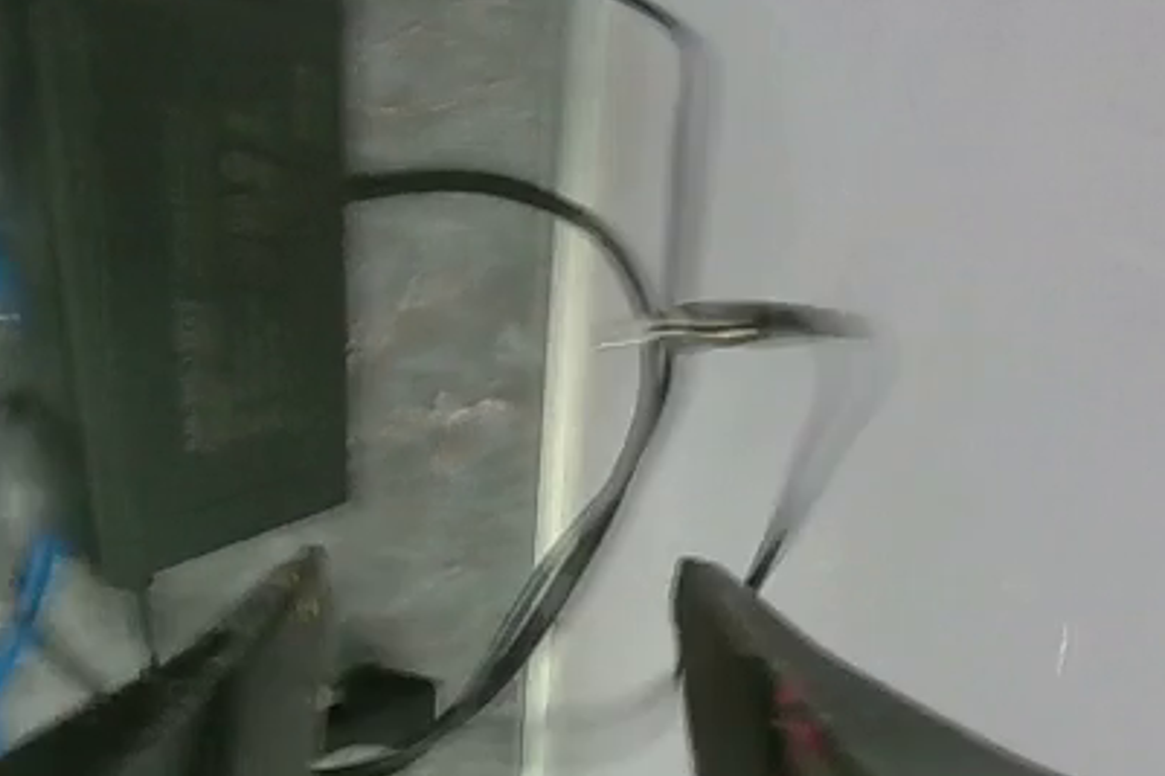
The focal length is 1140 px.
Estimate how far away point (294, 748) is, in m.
0.119
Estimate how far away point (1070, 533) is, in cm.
23.6
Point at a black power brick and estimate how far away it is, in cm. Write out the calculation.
Position in the image: (167, 120)
Opposite edges: (24, 287), (343, 277)
Span in the image = √((343 - 24)² + (287 - 277)²) = 319 px
Physical span ≈ 6.6 cm
Distance = focal length × physical span / span in the image = 1140 × 6.6 / 319 = 23.6 cm
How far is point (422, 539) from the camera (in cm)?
29.9
